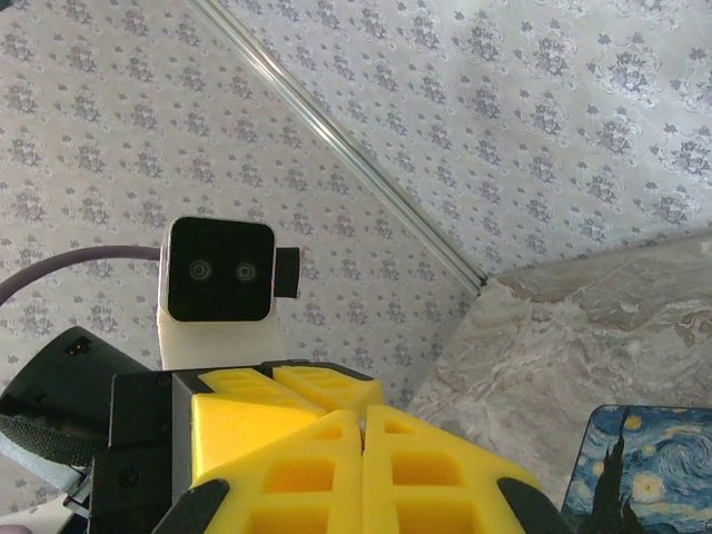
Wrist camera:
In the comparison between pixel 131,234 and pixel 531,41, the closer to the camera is pixel 531,41.
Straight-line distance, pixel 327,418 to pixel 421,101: 65.4 cm.
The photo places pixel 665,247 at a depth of 56.8 cm.
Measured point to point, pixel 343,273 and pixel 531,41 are 49.1 cm apart.
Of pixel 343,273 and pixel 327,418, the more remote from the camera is pixel 343,273.
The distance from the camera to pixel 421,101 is 66.5 cm.
